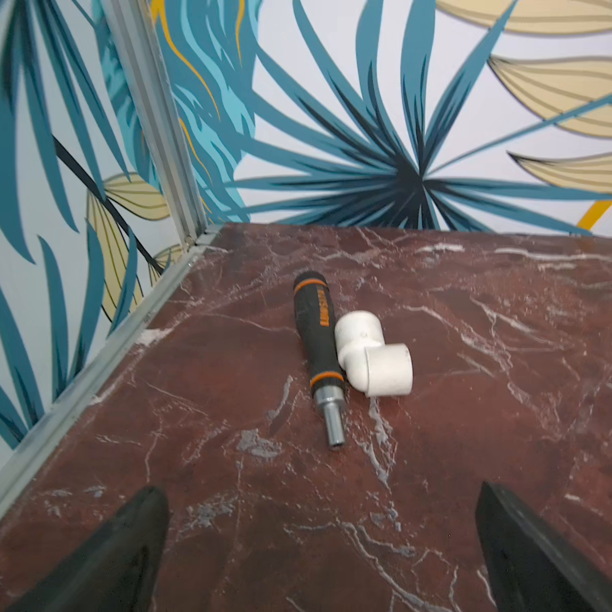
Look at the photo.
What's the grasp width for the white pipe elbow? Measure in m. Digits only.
0.050
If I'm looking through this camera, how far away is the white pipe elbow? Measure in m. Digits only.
0.237
